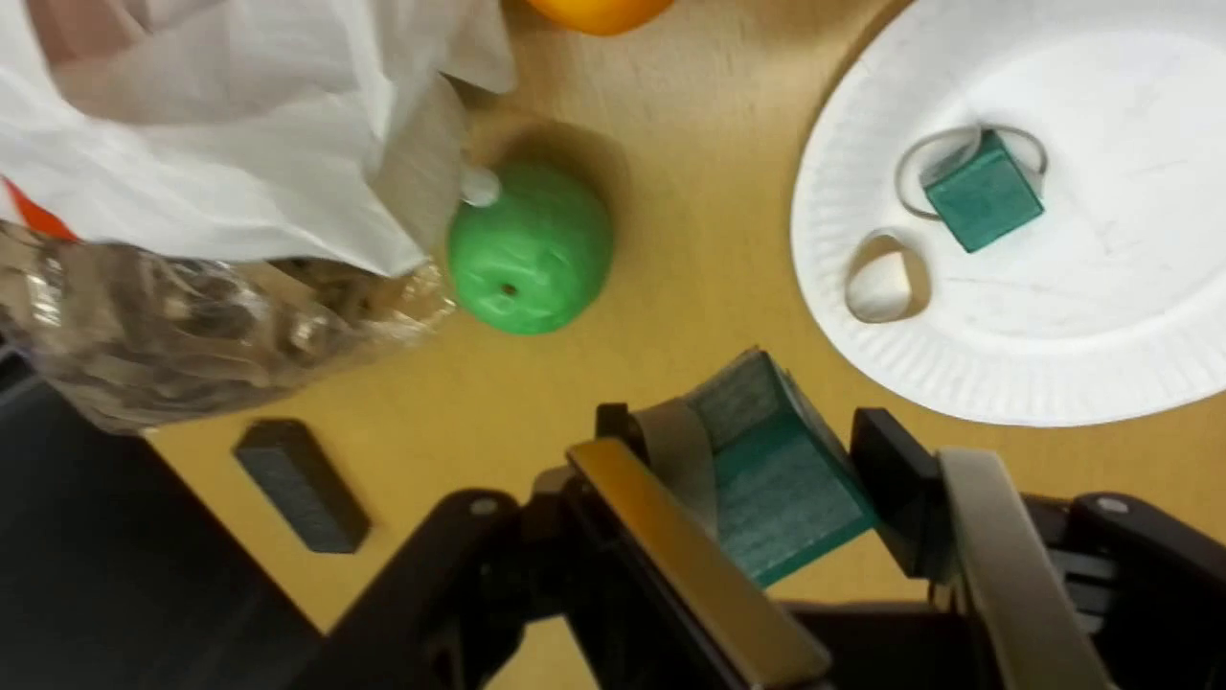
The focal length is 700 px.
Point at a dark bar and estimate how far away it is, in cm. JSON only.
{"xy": [302, 488], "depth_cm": 55.6}
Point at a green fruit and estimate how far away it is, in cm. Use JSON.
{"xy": [532, 253], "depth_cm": 32.0}
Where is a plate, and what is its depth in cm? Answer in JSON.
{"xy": [1101, 356], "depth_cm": 33.7}
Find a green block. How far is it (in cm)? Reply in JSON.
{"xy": [795, 509], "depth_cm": 14.6}
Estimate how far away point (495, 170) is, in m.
0.34
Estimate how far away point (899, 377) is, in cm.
37.1
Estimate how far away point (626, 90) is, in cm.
32.1
